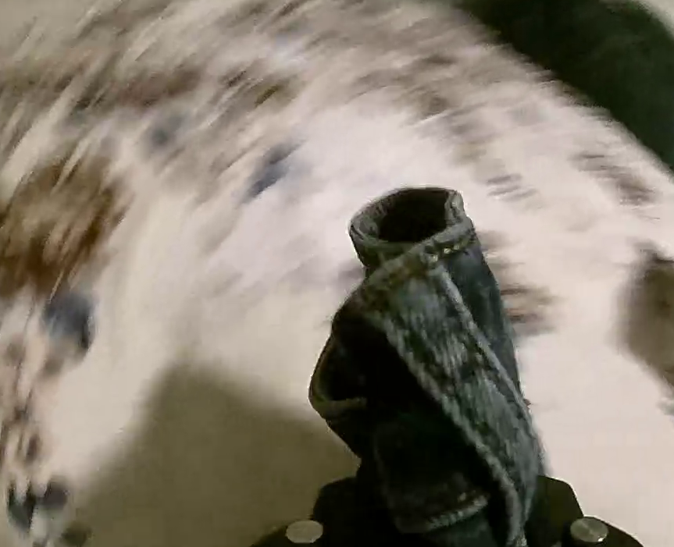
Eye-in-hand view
[request] How much farther than point (79, 389) is point (415, 76) from the camera in metres? Tell me briefly.
[reply] Estimated 0.517 meters.
[request] Could you tell me how far apart point (79, 269) and point (82, 161) really are in metres? Tell me briefly.
[reply] Around 0.134 meters, point to point.
[request] Where in the image do you see a dark garment, and how far from the camera (in metres)?
[reply] (634, 73), 0.992 meters
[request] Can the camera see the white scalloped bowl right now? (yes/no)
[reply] no
